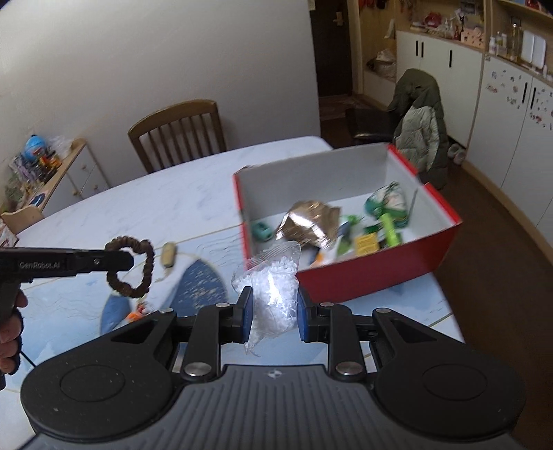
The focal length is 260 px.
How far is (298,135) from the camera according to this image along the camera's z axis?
4.649 ft

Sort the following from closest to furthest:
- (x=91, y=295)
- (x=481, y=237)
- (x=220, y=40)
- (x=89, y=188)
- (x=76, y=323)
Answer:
(x=76, y=323)
(x=91, y=295)
(x=220, y=40)
(x=89, y=188)
(x=481, y=237)

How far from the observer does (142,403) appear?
4.0 centimetres

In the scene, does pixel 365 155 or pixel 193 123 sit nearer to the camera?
pixel 365 155

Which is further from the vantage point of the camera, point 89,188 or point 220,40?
point 89,188

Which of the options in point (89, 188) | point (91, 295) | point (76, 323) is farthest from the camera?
point (89, 188)

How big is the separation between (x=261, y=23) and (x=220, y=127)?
1.849 ft

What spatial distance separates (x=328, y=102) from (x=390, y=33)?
116.7 centimetres

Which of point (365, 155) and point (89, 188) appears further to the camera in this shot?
point (89, 188)

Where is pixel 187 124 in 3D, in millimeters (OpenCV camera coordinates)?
(-420, -517, 1129)

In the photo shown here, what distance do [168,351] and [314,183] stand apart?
406 millimetres

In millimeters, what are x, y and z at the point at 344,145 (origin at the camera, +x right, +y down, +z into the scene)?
(592, -726, 2044)

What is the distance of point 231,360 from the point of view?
30.6 cm

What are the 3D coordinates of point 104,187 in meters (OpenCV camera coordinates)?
(-0.939, -0.242, 1.198)

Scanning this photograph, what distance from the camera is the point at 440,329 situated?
11.12 inches

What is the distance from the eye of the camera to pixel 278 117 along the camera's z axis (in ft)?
4.299

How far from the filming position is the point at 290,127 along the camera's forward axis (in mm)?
1367

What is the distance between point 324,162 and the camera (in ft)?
1.377

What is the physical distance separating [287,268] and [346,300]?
0.228 m

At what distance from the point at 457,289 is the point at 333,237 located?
3.658ft

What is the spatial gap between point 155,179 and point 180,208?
0.181 metres

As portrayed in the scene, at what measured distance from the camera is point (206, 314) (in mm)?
89

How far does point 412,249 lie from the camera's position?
277mm
